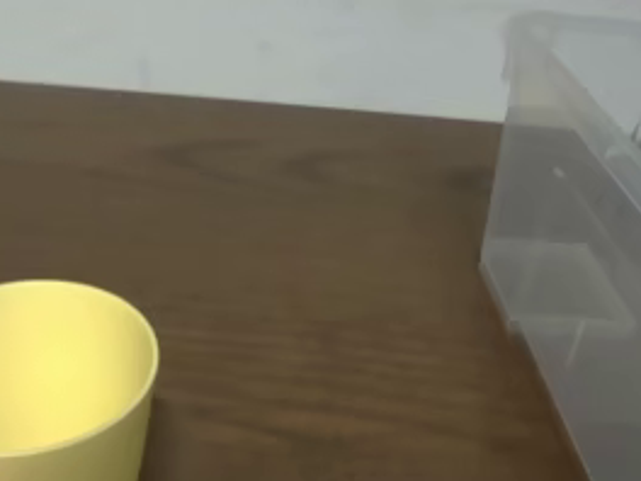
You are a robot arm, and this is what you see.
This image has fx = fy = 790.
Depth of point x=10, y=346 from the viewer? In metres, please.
0.262 m.
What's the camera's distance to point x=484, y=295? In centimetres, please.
43.8 cm.
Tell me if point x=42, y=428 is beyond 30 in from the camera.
No.
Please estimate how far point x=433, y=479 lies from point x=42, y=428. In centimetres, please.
15.6 cm.
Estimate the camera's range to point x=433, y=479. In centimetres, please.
32.0 cm.
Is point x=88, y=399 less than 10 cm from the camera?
No.
